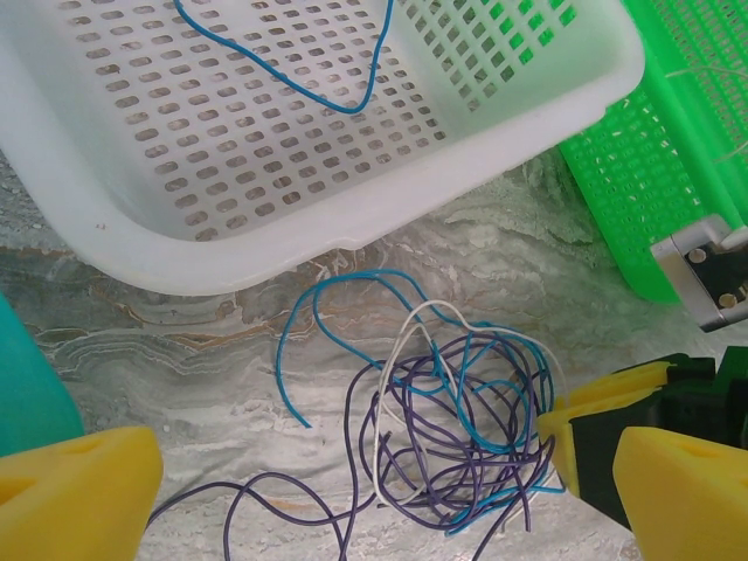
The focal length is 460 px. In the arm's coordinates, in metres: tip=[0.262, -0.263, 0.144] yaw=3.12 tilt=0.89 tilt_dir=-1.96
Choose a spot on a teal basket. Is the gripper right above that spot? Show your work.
Teal basket: at (40, 415)
Going straight down, the gripper lands at: (271, 454)
Gap right in the picture ≈ -0.066 m
Gap up in the picture ≈ 0.008 m
Picture right, in the arm's axes = (cos(yaw), sin(yaw)) = (cos(3.12), sin(3.12)) = (-1.000, 0.022)
Picture up, in the arm's axes = (-sin(yaw), cos(yaw)) = (-0.022, -1.000)
Move = gap right · picture right + gap up · picture up = -0.066 · (-1.000, 0.022) + 0.008 · (-0.022, -1.000) = (0.066, -0.009) m
Goal = tip + move = (0.262, -0.263) + (0.066, -0.009) = (0.328, -0.272) m
Distance to move = √(0.066² + (-0.009)²) = 0.067 m
Lined up (within 0.02 m)? 0.067 ≥ 0.02, so no
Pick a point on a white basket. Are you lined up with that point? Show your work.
White basket: at (154, 146)
Going straight down, the gripper lands at: (271, 454)
Gap right in the picture ≈ -0.069 m
Gap up in the picture ≈ 0.138 m
Picture right, in the arm's axes = (cos(yaw), sin(yaw)) = (cos(3.12), sin(3.12)) = (-1.000, 0.022)
Picture up, in the arm's axes = (-sin(yaw), cos(yaw)) = (-0.022, -1.000)
Move = gap right · picture right + gap up · picture up = -0.069 · (-1.000, 0.022) + 0.138 · (-0.022, -1.000) = (0.066, -0.140) m
Goal = tip + move = (0.262, -0.263) + (0.066, -0.140) = (0.328, -0.403) m
Distance to move = √(0.066² + (-0.140)²) = 0.155 m
Lined up (within 0.02 m)? 0.155 ≥ 0.02, so no
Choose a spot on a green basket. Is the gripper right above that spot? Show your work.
Green basket: at (652, 172)
Going straight down, the gripper lands at: (271, 454)
Gap right in the picture ≈ 0.195 m
Gap up in the picture ≈ 0.153 m
Picture right, in the arm's axes = (cos(yaw), sin(yaw)) = (cos(3.12), sin(3.12)) = (-1.000, 0.022)
Picture up, in the arm's axes = (-sin(yaw), cos(yaw)) = (-0.022, -1.000)
Move = gap right · picture right + gap up · picture up = 0.195 · (-1.000, 0.022) + 0.153 · (-0.022, -1.000) = (-0.198, -0.149) m
Goal = tip + move = (0.262, -0.263) + (-0.198, -0.149) = (0.064, -0.412) m
Distance to move = √((-0.198)² + (-0.149)²) = 0.248 m
Lined up (within 0.02 m)? 0.248 ≥ 0.02, so no
